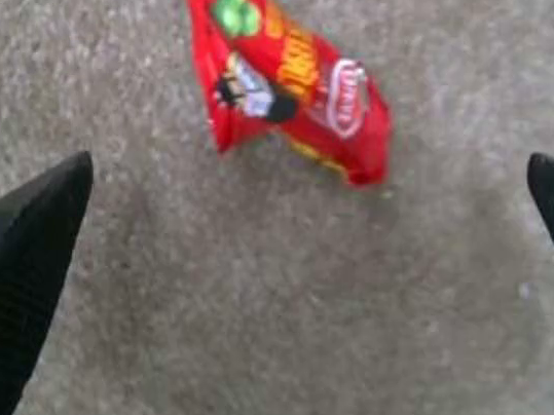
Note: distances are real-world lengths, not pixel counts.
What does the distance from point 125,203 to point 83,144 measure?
18mm

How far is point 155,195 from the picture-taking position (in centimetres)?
15.1

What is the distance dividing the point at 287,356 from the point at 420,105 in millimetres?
76

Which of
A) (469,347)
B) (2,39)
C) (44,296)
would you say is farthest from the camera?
(469,347)

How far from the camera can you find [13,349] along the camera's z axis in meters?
0.087

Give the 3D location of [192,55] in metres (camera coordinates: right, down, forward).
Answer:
(-0.026, -0.035, 0.151)

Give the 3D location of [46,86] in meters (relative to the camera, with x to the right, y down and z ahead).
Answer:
(-0.067, -0.026, 0.142)

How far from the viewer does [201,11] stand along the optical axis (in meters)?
0.135

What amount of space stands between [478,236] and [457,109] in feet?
0.111

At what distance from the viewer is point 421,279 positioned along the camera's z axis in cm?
17.1

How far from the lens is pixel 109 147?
0.147 metres

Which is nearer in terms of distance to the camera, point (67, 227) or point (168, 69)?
point (67, 227)

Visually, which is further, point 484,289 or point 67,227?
point 484,289

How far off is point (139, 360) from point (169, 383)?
0.035 ft

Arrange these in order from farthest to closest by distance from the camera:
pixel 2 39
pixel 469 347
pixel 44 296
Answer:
pixel 469 347
pixel 2 39
pixel 44 296

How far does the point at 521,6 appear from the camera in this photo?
175 millimetres

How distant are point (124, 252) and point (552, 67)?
0.155m

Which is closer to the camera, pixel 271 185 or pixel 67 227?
pixel 67 227

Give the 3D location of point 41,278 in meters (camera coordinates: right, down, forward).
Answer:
(-0.046, 0.010, 0.096)

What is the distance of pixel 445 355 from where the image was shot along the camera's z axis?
17.4 centimetres

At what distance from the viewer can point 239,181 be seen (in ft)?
0.511

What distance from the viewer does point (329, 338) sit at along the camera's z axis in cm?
16.5

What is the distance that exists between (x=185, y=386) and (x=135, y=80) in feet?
0.234
